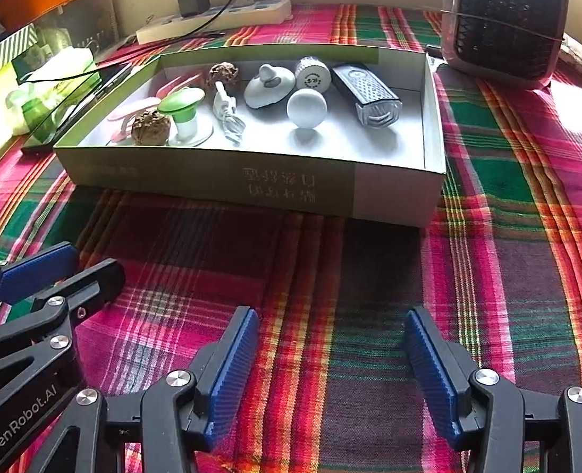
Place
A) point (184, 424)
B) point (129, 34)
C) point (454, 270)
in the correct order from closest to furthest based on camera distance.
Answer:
point (184, 424) → point (454, 270) → point (129, 34)

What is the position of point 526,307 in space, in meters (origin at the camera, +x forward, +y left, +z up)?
(0.114, -0.102, -0.032)

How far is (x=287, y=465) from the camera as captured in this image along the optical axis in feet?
0.304

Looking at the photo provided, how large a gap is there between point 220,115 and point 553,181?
0.230 meters

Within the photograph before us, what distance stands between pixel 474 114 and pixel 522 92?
91 millimetres

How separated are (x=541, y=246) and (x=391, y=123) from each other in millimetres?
119

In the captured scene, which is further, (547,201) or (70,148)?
(70,148)

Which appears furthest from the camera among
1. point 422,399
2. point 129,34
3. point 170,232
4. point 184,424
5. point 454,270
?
point 129,34

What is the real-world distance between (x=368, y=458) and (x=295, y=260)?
0.290 feet

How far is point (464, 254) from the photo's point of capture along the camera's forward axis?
13.6 cm

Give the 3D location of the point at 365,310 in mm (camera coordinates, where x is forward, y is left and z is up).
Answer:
(126, -30, -30)

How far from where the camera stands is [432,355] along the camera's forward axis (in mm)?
82

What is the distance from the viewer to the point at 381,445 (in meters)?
0.093

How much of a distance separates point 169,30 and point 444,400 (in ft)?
1.820

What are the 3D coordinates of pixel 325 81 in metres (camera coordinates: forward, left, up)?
(0.222, -0.023, 0.114)

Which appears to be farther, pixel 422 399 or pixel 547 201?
pixel 547 201

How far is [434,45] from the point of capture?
1.014ft

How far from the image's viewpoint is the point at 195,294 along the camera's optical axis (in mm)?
140

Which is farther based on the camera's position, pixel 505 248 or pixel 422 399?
pixel 505 248

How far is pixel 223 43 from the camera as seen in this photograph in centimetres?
34.6

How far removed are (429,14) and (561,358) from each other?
533 mm

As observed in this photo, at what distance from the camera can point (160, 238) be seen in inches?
6.41

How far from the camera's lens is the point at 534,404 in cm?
5.8
